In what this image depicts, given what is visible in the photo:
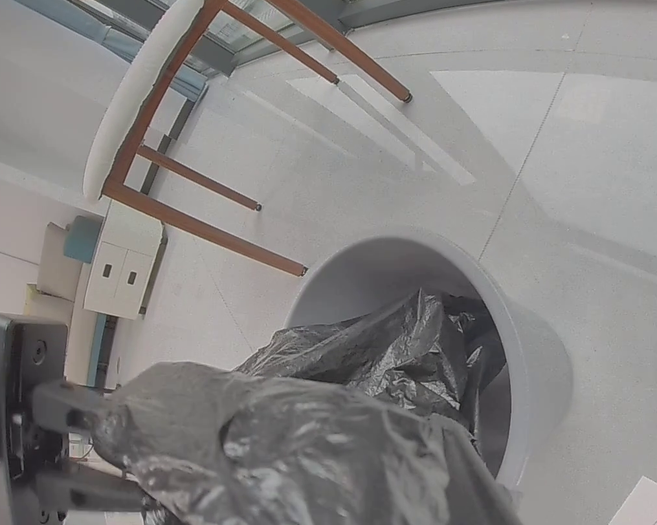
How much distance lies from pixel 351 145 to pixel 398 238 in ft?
1.802

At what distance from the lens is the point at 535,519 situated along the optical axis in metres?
0.274

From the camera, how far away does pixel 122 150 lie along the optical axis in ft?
1.554

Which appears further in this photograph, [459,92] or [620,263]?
[459,92]

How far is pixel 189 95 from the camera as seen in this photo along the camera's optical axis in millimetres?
2582

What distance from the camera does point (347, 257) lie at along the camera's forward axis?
0.890ft

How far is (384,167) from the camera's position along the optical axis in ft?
2.020

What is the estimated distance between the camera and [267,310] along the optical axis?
818 mm

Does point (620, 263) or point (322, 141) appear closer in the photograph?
point (620, 263)

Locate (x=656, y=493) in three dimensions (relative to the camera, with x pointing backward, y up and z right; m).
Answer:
(-0.185, -0.240, 0.300)

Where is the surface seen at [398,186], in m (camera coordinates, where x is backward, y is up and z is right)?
(-0.571, 0.133, 0.119)

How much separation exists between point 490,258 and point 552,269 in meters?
0.086

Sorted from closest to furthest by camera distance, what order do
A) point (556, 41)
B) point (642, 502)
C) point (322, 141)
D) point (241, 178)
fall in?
1. point (642, 502)
2. point (556, 41)
3. point (322, 141)
4. point (241, 178)

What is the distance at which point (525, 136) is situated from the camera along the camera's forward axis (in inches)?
15.69

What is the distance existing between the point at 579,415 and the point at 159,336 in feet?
5.590

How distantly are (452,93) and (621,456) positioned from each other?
598mm

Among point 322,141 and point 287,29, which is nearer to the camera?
point 322,141

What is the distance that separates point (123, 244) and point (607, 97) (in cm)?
207.9

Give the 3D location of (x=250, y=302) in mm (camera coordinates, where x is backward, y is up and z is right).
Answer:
(-892, -104, -203)

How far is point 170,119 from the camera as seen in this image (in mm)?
2740

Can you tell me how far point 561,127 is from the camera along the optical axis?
357 mm

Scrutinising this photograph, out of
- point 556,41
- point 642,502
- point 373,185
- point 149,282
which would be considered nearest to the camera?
point 642,502

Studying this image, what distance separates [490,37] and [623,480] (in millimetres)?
705
